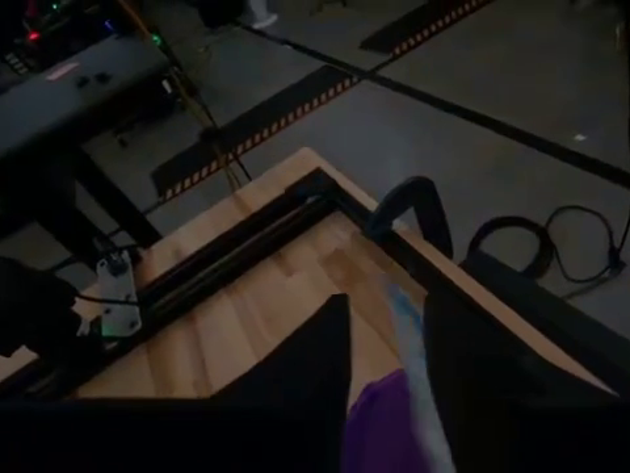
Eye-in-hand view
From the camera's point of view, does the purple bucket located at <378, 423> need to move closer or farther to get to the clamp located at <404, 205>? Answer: Farther.
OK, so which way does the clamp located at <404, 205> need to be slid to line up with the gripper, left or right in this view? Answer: Left.
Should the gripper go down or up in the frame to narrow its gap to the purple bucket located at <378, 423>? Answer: Down.
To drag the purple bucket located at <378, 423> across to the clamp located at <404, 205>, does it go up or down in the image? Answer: Up.
